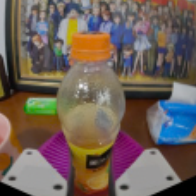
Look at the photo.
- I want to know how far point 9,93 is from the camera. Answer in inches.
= 15.2
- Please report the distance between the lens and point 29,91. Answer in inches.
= 16.5
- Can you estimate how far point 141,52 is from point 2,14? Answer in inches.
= 18.5
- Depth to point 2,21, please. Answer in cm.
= 38.8
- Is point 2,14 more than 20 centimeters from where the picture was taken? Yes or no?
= Yes.
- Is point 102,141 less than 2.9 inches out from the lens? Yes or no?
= No.
